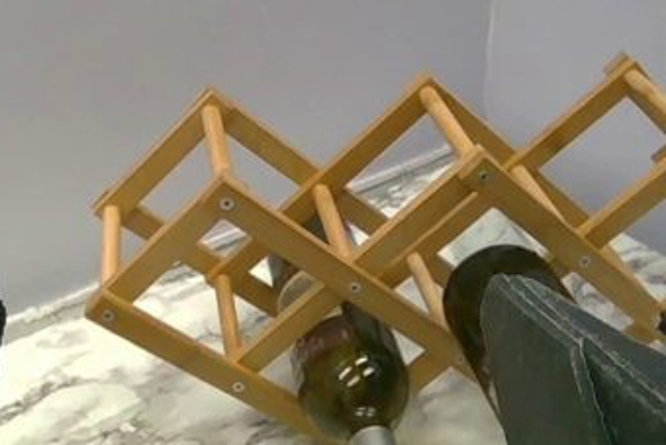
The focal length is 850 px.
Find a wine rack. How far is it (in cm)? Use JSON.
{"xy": [490, 179], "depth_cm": 49.8}
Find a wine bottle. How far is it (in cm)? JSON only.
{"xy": [345, 353], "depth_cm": 54.7}
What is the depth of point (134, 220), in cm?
62.5
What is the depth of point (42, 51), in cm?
66.5
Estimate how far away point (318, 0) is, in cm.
80.2
